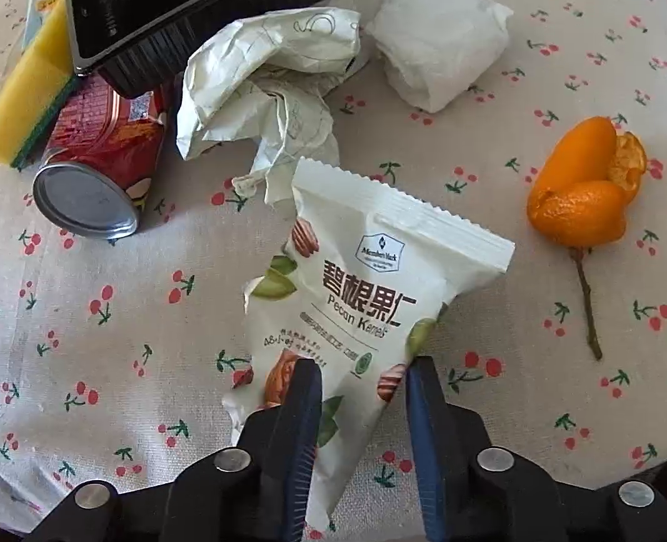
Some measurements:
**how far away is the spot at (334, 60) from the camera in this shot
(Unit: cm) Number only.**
14.3

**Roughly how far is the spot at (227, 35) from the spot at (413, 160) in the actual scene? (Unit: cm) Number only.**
8.7

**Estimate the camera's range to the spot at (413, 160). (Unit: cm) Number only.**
16.5

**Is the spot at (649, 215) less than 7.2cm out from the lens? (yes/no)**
no

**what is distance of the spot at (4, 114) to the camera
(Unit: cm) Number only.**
16.2

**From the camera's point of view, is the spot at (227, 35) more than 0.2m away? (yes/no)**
no

